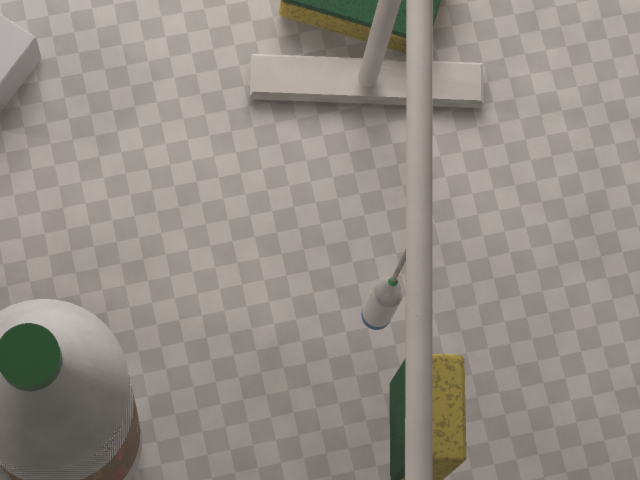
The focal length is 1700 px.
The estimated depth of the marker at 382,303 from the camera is 989 mm.
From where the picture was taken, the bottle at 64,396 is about 830 mm away.
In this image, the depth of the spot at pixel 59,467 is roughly 871 mm.
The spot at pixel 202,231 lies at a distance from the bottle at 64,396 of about 324 mm.
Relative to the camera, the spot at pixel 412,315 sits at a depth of 830 mm.
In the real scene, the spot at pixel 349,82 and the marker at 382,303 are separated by 225 mm, point to point.
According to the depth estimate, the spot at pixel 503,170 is 1166 mm from the camera.
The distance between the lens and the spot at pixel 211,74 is 1168 mm.
